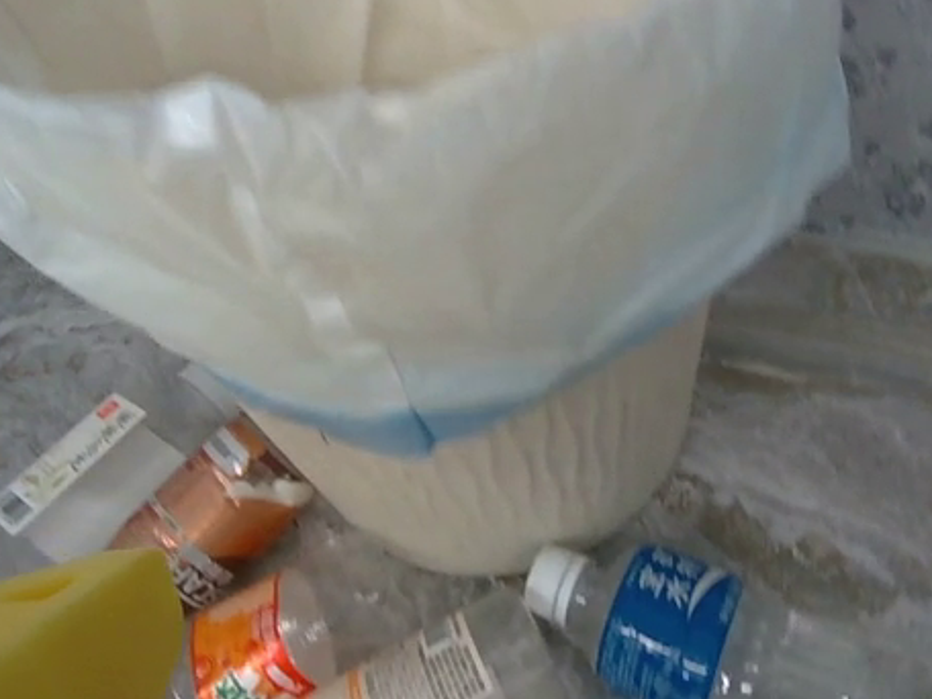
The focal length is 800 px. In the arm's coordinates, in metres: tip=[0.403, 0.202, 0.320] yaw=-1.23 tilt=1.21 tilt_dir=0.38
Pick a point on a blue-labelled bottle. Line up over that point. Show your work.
Blue-labelled bottle: at (671, 626)
Where the gripper would land: below the picture
Gap right in the picture ≈ 0.018 m
Gap up in the picture ≈ 0.080 m
Picture right, in the arm's axes = (cos(yaw), sin(yaw)) = (cos(-1.23), sin(-1.23)) = (0.334, -0.942)
Picture up, in the arm's axes = (-sin(yaw), cos(yaw)) = (0.942, 0.334)
Move = gap right · picture right + gap up · picture up = 0.018 · (0.334, -0.942) + 0.080 · (0.942, 0.334) = (0.081, 0.010) m
Goal = tip + move = (0.403, 0.202) + (0.081, 0.010) = (0.484, 0.212) m
Distance to move = √(0.081² + 0.010²) = 0.082 m
Lined up already (within 0.02 m)? 0.082 ≥ 0.02, so no
